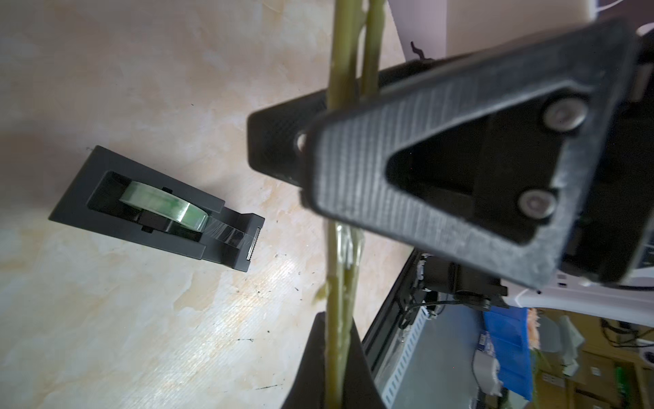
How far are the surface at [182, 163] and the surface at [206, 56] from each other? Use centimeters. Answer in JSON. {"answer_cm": 10.7}
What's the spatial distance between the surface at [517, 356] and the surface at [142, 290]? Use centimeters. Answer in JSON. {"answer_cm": 90.7}
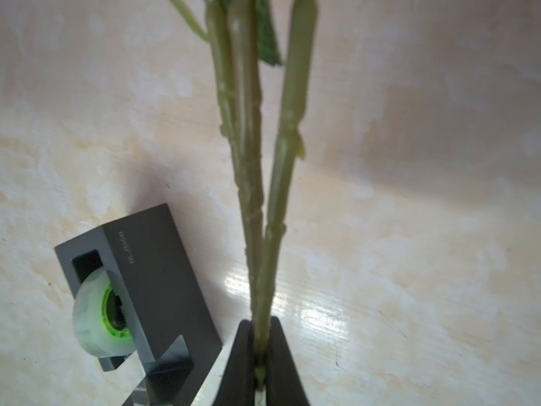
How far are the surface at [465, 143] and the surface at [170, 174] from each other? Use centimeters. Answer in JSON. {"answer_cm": 18.9}
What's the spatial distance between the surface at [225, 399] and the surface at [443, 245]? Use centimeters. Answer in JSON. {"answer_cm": 14.2}
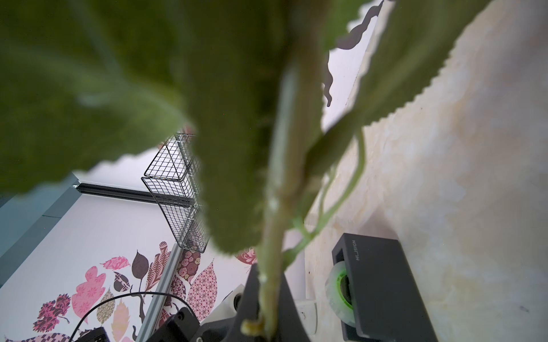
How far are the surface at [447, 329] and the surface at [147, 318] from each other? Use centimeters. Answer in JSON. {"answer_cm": 69.0}
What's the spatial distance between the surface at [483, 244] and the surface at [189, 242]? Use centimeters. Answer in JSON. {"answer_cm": 74.2}
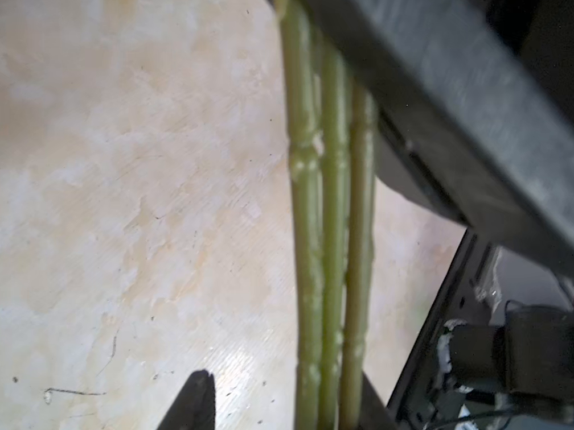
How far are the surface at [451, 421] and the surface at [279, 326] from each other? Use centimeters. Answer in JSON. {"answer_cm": 22.5}
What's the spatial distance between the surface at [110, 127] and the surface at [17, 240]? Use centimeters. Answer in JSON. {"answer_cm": 9.7}
